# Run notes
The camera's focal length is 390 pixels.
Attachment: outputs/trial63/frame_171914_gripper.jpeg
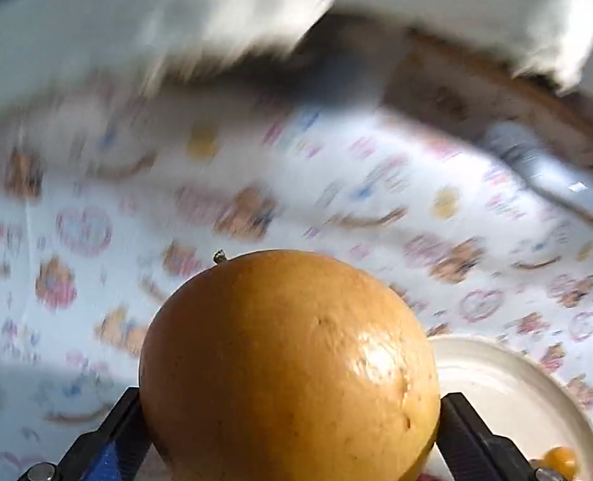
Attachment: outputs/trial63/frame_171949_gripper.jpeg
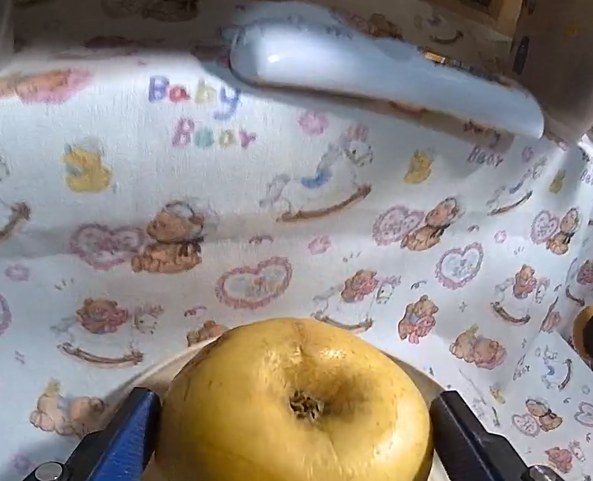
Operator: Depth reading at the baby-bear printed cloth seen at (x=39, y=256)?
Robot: approx. 12.5 cm
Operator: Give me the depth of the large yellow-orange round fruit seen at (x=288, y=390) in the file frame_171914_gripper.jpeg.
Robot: approx. 7.6 cm
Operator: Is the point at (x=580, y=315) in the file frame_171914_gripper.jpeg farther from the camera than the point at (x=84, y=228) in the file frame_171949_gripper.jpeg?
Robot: yes
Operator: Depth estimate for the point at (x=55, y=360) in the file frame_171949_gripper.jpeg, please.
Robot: approx. 15.7 cm
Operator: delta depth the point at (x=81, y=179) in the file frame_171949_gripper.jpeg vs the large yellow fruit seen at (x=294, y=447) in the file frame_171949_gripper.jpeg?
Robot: approx. 3.5 cm
